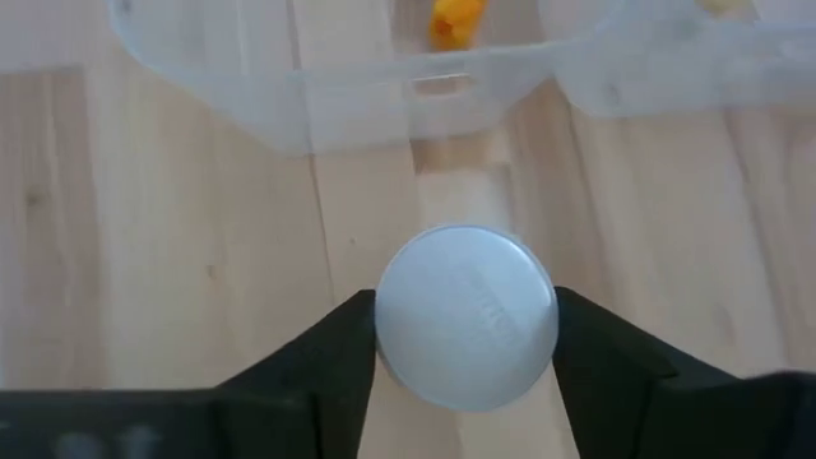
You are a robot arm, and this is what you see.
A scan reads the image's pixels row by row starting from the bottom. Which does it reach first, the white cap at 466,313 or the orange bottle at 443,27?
The white cap
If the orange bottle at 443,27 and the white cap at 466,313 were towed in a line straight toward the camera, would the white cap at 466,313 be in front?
Yes
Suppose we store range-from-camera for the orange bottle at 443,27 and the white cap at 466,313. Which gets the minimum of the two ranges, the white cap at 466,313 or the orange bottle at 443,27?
The white cap
